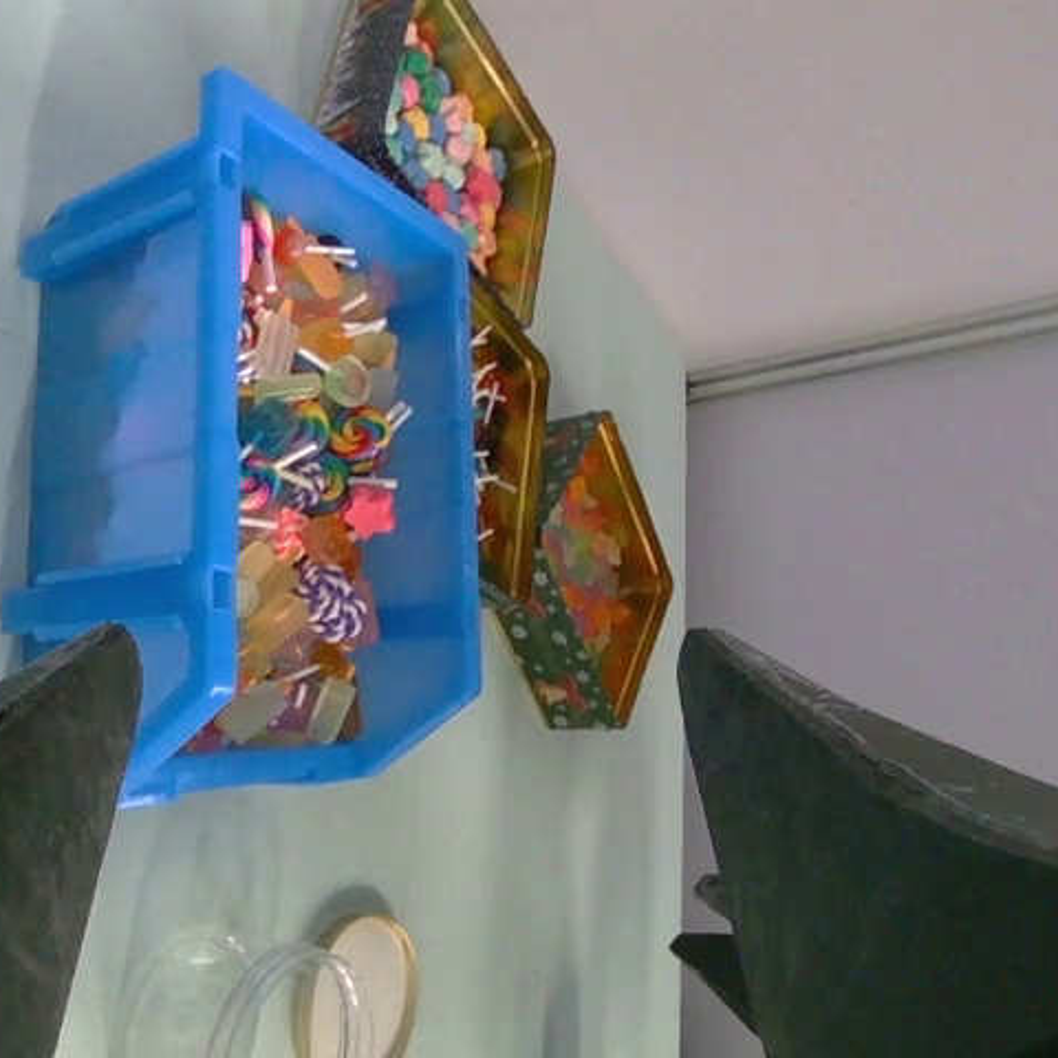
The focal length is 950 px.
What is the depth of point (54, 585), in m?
0.32
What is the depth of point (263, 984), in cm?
42.0
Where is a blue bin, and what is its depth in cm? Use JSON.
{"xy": [131, 258], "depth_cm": 33.1}
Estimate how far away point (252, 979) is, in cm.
41.1
